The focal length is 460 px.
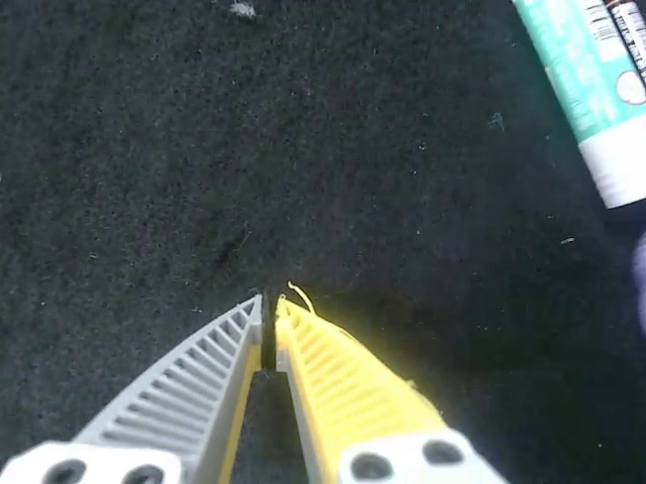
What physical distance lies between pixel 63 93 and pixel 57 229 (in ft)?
0.153

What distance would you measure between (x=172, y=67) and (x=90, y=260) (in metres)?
0.070

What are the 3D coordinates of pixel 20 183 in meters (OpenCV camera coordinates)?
(-0.097, -0.018, 0.154)

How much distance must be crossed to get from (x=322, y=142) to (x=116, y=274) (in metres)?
0.080

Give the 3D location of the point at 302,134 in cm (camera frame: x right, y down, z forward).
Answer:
(-0.3, -3.4, 15.3)

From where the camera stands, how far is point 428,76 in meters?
0.153

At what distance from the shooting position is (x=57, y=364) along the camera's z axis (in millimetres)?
148

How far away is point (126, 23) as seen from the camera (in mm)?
158

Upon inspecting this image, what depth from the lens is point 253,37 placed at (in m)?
0.157

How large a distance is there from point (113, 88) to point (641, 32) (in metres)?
0.158

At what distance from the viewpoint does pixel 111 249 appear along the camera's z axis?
0.496 ft

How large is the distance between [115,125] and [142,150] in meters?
0.013

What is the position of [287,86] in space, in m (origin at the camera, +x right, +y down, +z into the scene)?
(-0.008, -0.050, 0.155)

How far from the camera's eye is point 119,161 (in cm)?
15.4

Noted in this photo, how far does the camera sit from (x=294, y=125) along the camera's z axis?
0.504 feet

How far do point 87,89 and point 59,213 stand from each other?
43 mm

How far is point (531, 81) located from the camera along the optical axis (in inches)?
5.91

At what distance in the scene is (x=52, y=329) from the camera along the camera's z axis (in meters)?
0.149
